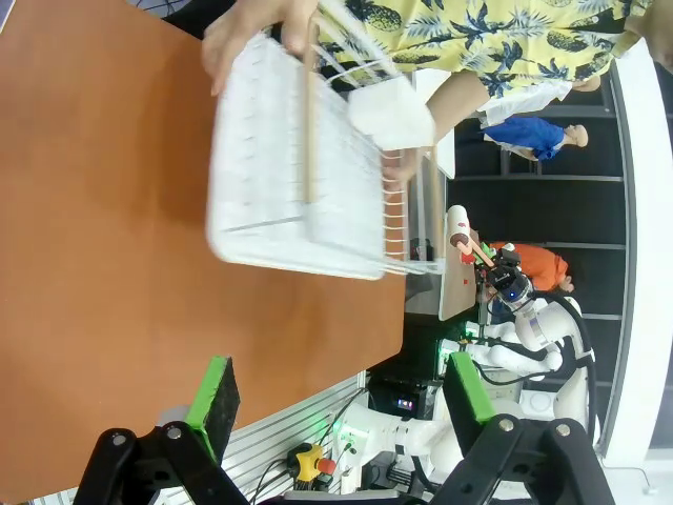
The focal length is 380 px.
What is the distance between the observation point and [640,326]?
2861 millimetres

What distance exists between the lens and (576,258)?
3370 millimetres

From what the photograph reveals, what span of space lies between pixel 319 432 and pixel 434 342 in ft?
4.57

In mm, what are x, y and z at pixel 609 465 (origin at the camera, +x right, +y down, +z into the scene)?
(2957, 2244, 2913)

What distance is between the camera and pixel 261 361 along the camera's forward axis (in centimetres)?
61.7

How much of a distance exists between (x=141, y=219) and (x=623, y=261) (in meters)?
4.14

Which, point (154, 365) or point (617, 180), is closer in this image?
point (154, 365)

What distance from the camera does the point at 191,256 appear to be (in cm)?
48.5

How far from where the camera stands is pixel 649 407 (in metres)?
2.74

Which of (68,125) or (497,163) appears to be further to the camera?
(497,163)

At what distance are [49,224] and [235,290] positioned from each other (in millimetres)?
299

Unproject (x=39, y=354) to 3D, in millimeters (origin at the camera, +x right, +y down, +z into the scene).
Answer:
(-302, 97, 295)

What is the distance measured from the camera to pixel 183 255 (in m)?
0.47

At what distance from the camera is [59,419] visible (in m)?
0.31

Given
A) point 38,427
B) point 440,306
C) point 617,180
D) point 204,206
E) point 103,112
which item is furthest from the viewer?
point 617,180

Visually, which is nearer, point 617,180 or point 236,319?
point 236,319

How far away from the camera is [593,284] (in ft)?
10.76

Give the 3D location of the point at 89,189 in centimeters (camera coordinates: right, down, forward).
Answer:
(-26.7, -7.4, 34.9)

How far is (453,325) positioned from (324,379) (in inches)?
67.81

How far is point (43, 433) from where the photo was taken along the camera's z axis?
0.29 metres

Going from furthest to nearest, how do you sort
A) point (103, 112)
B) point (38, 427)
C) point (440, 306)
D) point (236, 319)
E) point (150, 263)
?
point (440, 306) → point (236, 319) → point (150, 263) → point (103, 112) → point (38, 427)

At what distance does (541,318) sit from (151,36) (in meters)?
0.99

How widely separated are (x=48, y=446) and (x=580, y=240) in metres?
4.17
